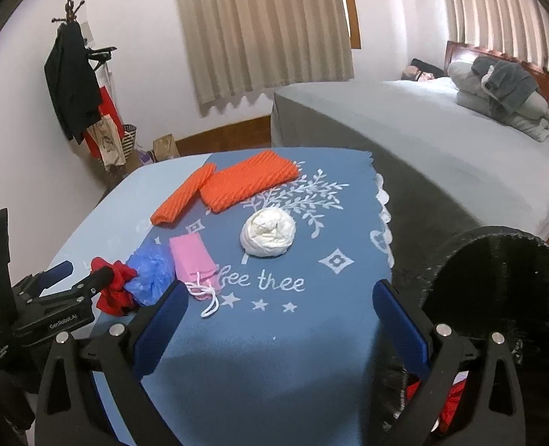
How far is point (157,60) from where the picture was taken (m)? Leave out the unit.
1.419
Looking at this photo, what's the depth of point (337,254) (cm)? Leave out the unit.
22.4
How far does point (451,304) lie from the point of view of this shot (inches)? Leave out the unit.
7.0
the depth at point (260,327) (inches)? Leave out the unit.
7.0
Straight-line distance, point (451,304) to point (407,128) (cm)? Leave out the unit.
60.3
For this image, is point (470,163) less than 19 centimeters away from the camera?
No
